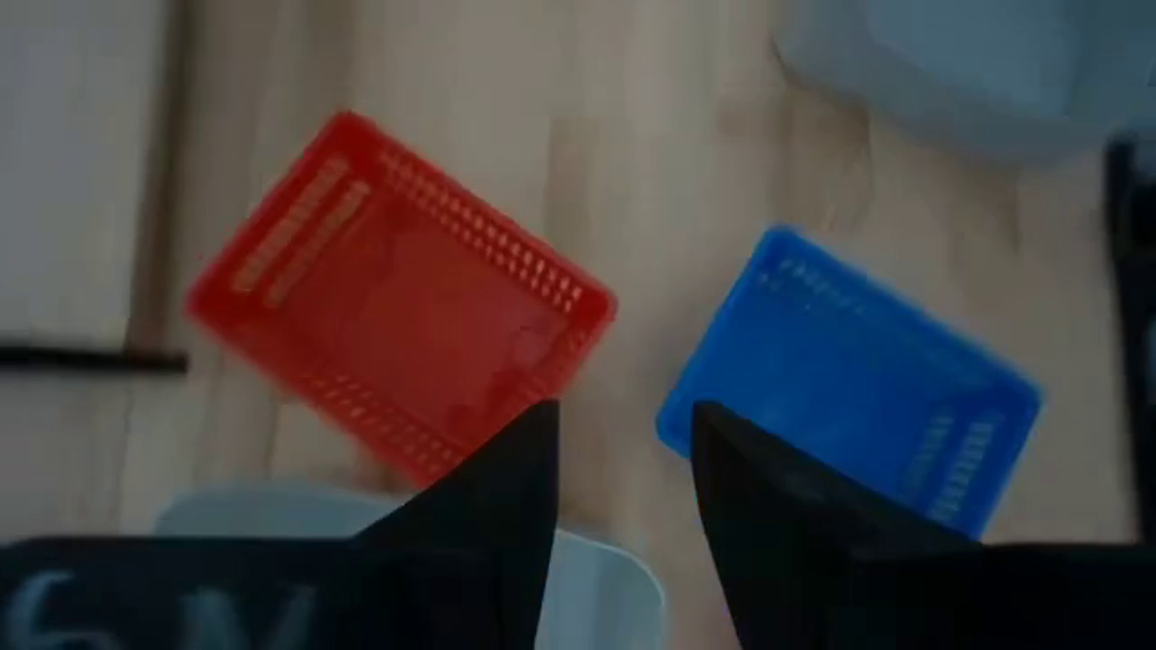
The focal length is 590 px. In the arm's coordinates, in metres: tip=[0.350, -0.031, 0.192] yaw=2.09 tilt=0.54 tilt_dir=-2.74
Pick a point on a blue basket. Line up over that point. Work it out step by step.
Blue basket: at (828, 362)
Going straight down, the gripper lands at: (578, 437)
Error right in the picture ~ 0.137 m
Error up in the picture ~ 0.039 m
Picture right, in the arm's axes = (cos(yaw), sin(yaw)) = (cos(2.09), sin(2.09)) = (-0.496, 0.868)
Picture up, in the arm's axes = (-sin(yaw), cos(yaw)) = (-0.868, -0.496)
Move = error right * picture right + error up * picture up = 0.137 * (-0.496, 0.868) + 0.039 * (-0.868, -0.496) = (-0.102, 0.100) m
Target = tip + move = (0.350, -0.031) + (-0.102, 0.100) = (0.248, 0.069) m
Length of the move = sqrt((-0.102)**2 + 0.100**2) = 0.143 m
Lined up already (within 0.02 m)? 0.143 >= 0.02, so no
